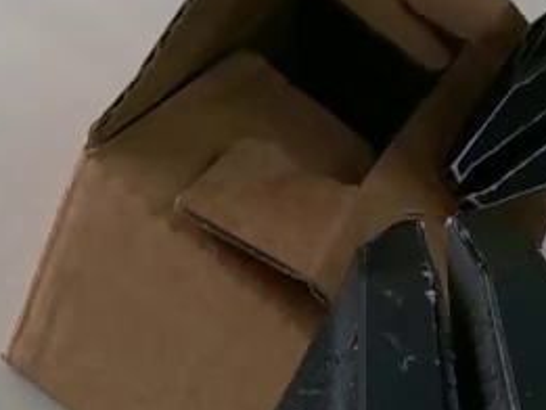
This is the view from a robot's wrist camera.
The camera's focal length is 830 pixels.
Of the spot at pixel [492, 47] and the spot at pixel [536, 396], which lies nearer to the camera? the spot at pixel [536, 396]
Of the spot at pixel [252, 277] and the spot at pixel [373, 3], which lies nearer to the camera? the spot at pixel [252, 277]
camera to the spot at pixel [103, 149] distance pls
Answer in centimetres. 13.0 centimeters
Report the depth value at the spot at pixel [93, 300]. Answer in centimetres. 14.0 centimeters
